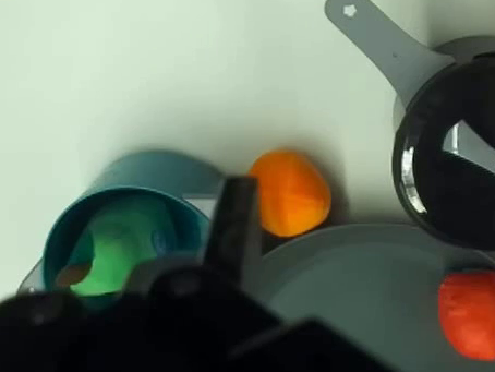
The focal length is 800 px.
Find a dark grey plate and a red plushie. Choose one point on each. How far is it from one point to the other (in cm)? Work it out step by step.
Dark grey plate: pixel (354, 275), depth: about 55.7 cm
Red plushie: pixel (475, 302), depth: about 51.5 cm
Gap in the image plane: about 7.6 cm
Depth gap = 55.7 - 51.5 = 4.2 cm
Distance = sqrt(gap in the image plane^2 + depth gap^2) = sqrt(7.6^2 + 4.2^2) = 8.7 cm
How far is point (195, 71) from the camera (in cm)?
53.0
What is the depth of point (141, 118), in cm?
54.0
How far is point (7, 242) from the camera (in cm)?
56.8
